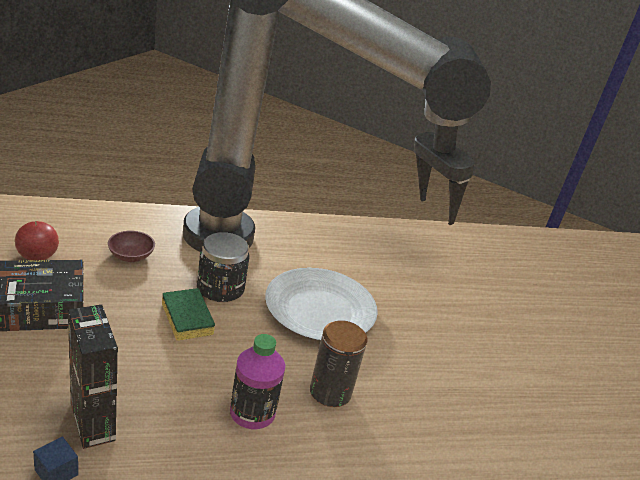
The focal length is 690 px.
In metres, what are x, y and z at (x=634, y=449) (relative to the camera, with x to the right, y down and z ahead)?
(0.492, 0.328, 1.081)

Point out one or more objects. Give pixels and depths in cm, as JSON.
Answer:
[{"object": "jar", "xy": [223, 267], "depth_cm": 115.3}, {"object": "bowl", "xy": [131, 245], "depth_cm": 128.0}]

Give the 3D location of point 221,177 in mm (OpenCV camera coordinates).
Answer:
(-175, -111, 1225)

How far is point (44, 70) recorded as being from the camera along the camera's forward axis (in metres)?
3.930

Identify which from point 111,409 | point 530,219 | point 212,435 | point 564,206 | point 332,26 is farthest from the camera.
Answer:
point 530,219

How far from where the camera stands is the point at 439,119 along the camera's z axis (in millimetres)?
1175

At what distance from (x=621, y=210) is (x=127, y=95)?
281.1 cm

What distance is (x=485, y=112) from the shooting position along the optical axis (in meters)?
3.759

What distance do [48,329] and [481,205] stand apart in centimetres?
289.9

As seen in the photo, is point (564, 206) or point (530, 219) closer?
point (564, 206)

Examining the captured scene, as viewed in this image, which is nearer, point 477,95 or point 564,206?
point 477,95

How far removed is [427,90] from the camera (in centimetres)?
111.7

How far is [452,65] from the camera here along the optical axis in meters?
1.094

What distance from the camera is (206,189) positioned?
4.061 ft

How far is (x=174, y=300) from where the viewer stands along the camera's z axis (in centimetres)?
114.4

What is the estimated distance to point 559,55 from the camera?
3.454 meters

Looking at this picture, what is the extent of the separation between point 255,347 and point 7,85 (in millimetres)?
3391

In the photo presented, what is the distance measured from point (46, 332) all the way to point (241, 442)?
35.9 cm
